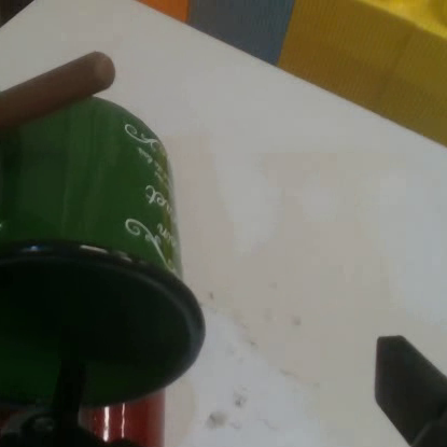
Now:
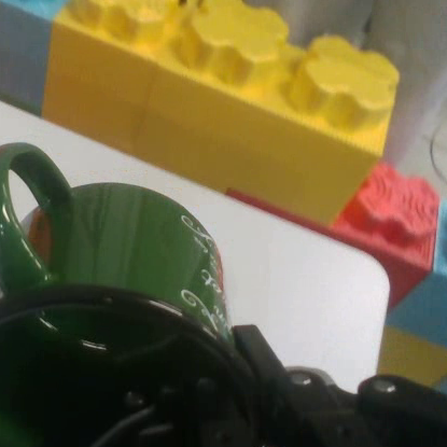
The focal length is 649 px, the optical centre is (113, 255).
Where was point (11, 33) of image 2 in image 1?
out of view
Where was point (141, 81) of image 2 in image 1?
[392, 42]
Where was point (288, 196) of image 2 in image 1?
out of view
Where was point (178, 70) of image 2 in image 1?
[437, 32]
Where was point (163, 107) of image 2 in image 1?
[412, 71]
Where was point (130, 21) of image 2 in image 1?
out of view
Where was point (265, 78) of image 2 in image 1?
out of view
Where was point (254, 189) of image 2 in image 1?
out of view
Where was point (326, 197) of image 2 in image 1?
out of view
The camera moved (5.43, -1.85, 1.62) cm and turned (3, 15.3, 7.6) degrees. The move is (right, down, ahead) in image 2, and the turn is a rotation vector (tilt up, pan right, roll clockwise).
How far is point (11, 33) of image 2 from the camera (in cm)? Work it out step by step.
In image 1: out of view, so can't triangulate
Depth by eye: about 106.4 cm
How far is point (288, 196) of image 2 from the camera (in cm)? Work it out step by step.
In image 1: out of view, so can't triangulate
Depth by eye: about 111.9 cm
